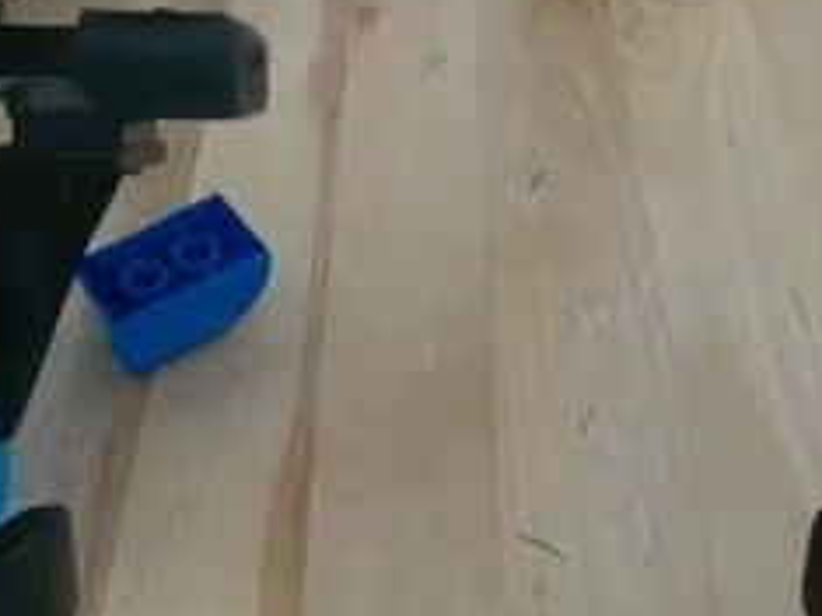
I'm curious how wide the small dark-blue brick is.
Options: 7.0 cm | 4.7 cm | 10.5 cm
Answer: 4.7 cm
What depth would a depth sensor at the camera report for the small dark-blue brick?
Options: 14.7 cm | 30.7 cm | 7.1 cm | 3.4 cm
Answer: 30.7 cm
